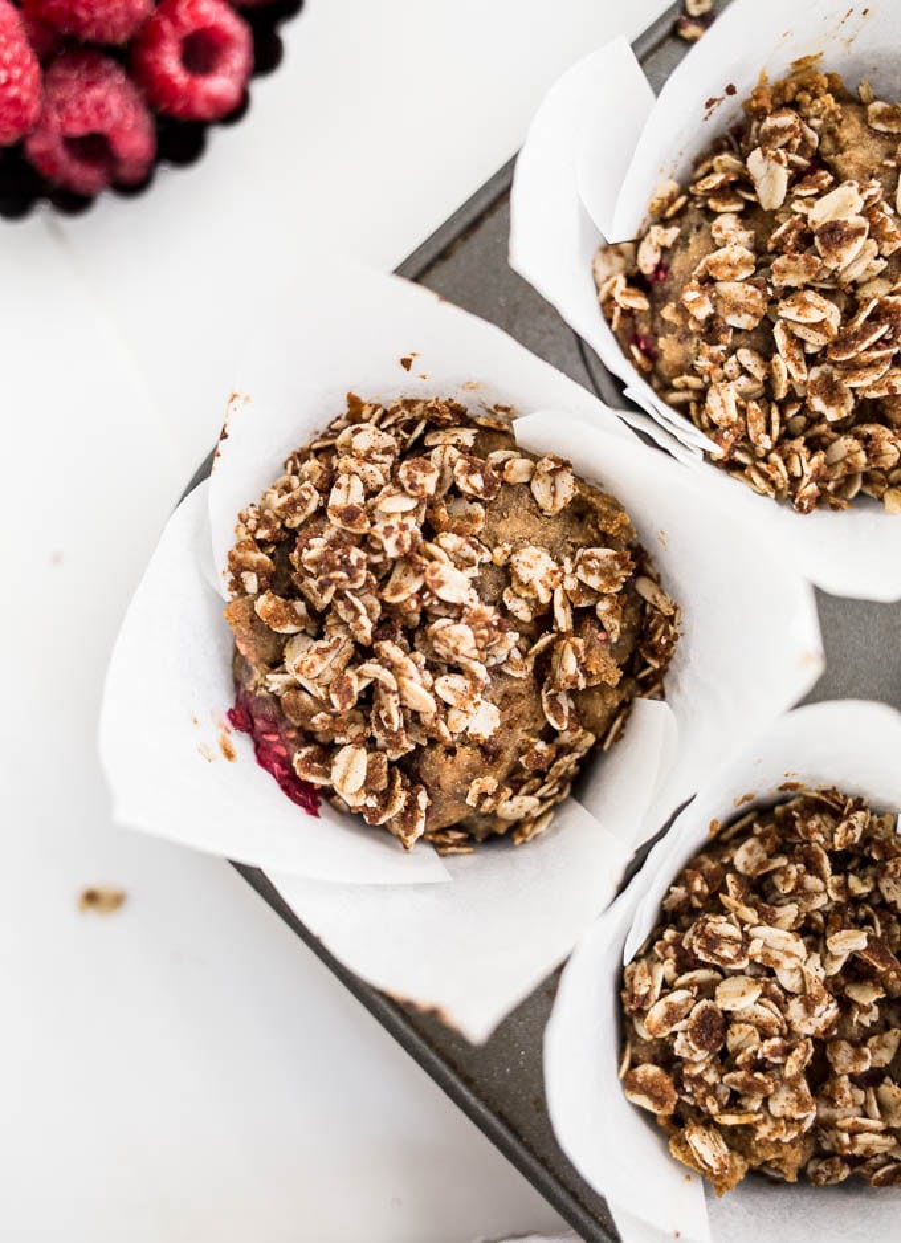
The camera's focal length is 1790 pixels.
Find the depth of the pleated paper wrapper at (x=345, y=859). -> About 25.9 centimetres
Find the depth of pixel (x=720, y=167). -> About 27.7 centimetres
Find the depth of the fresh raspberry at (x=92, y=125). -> About 29.5 centimetres
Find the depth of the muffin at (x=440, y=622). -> About 25.6 centimetres
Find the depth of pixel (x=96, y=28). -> About 29.0 centimetres
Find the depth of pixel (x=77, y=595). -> About 32.4 centimetres
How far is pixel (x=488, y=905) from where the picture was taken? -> About 26.2 centimetres
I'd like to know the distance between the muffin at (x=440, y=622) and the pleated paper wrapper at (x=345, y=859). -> About 3.7 centimetres
